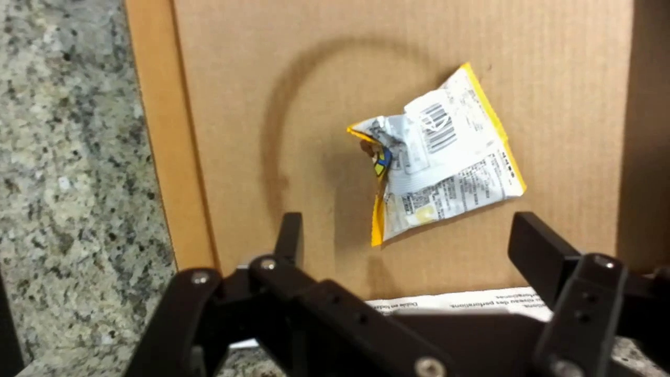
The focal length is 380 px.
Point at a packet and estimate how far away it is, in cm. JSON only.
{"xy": [438, 147], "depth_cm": 21.9}
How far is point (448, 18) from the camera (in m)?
0.236
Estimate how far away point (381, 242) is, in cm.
25.3
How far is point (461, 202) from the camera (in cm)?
24.3
